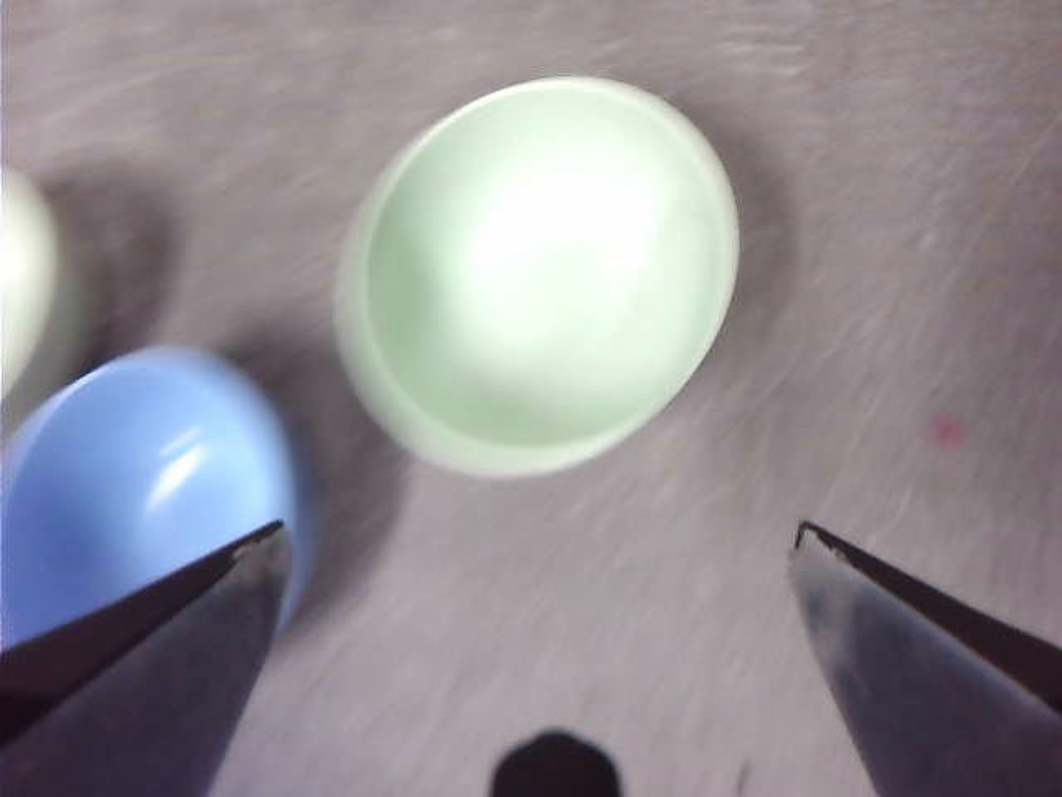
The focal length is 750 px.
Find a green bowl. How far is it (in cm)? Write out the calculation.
Pixel: (540, 261)
Opposite edges: (384, 427), (689, 122)
Apparent size = √((689 − 384)² + (427 − 122)²) = 431 px
Physical size ≈ 17.1 cm
Distance = focal length × physical size / apparent size = 750 × 17.1 / 431 = 29.8 cm
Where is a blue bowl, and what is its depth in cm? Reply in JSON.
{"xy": [156, 460], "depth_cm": 33.0}
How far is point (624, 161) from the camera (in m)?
0.267
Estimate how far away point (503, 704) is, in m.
0.281
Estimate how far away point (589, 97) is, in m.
0.251
